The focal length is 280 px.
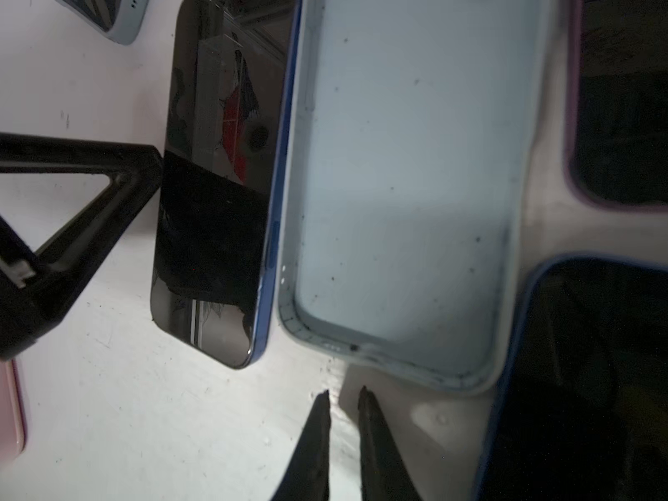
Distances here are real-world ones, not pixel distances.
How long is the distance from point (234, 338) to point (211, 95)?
3.78 inches

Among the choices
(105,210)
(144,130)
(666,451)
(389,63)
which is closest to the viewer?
(666,451)

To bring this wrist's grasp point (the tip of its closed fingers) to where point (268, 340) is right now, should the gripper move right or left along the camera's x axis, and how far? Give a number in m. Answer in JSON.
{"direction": "left", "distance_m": 0.032}

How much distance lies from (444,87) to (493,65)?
0.014m

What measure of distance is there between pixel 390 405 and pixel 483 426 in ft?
0.092

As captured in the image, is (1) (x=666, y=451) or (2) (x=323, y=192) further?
(2) (x=323, y=192)

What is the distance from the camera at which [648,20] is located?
0.059m

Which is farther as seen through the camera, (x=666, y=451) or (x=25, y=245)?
(x=25, y=245)

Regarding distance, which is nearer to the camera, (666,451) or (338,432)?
(666,451)

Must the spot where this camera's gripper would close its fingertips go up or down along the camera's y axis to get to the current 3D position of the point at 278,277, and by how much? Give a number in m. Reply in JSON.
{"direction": "up", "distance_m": 0.040}

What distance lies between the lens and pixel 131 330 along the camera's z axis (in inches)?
6.58

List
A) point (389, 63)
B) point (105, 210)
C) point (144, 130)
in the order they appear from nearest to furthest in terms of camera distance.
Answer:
point (389, 63) → point (105, 210) → point (144, 130)

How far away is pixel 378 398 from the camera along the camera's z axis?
0.318 ft

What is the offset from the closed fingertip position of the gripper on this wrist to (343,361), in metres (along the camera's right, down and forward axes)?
(-0.001, -0.012, 0.007)

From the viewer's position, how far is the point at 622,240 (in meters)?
0.066

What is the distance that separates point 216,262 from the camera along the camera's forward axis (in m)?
0.120

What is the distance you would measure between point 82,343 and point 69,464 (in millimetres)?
81

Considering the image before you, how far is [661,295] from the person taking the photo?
0.189ft

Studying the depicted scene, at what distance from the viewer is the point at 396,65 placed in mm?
91

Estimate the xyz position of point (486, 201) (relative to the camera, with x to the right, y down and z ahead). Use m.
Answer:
(0.044, -0.013, 0.080)

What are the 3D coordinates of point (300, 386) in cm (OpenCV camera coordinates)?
(-1.3, 5.0, 11.2)

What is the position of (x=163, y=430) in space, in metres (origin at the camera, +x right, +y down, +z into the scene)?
(-0.090, 0.088, 0.153)

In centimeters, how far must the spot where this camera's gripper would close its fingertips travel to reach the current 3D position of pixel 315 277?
4.3

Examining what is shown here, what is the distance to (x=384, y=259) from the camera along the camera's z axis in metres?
0.094

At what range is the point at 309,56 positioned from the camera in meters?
0.104

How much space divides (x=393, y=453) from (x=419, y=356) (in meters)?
0.028
